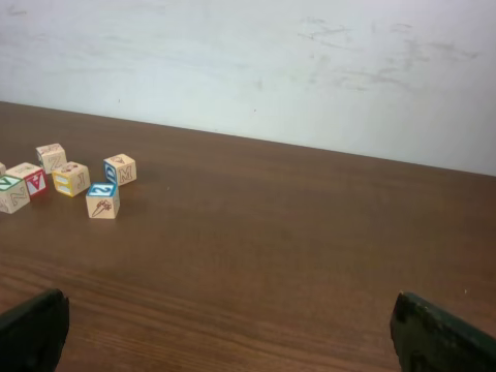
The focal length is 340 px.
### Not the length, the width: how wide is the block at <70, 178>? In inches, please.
1.8 in

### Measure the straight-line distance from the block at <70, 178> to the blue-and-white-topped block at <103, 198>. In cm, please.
6.8 cm

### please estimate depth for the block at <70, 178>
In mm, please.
409 mm

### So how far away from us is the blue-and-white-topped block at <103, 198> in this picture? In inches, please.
14.8 in

